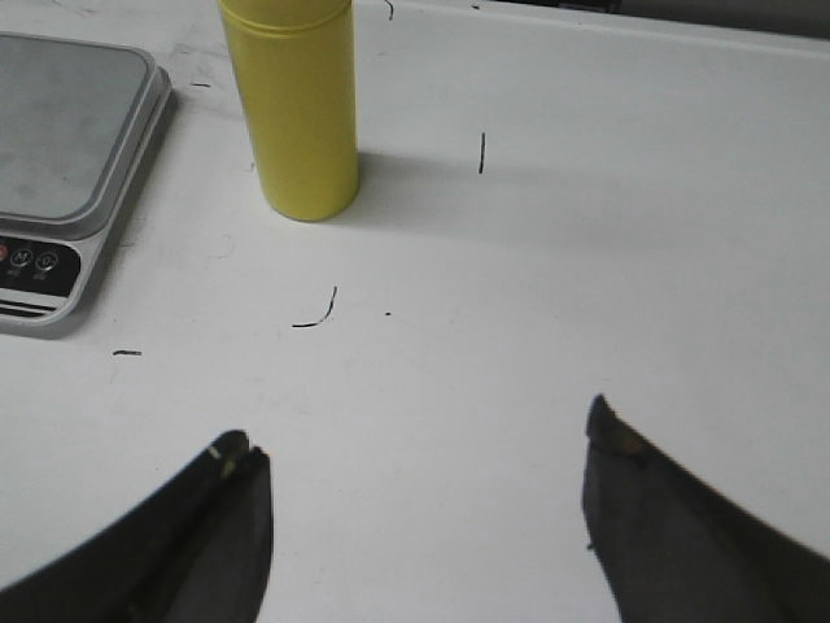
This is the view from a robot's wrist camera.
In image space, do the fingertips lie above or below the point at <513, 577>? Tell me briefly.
In the image, the fingertips are above the point at <513, 577>.

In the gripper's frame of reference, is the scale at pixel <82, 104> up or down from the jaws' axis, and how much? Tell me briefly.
You'd move 1.7 inches up.

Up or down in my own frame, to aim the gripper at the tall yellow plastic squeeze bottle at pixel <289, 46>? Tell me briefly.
It's up.

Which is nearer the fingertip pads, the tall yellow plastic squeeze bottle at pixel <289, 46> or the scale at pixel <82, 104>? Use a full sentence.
In the comparison of the tall yellow plastic squeeze bottle at pixel <289, 46> and the scale at pixel <82, 104>, the gripper's nearest is the tall yellow plastic squeeze bottle.

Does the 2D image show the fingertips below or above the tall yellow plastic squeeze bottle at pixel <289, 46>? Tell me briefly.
In the 2D image, the fingertips are below the tall yellow plastic squeeze bottle at pixel <289, 46>.

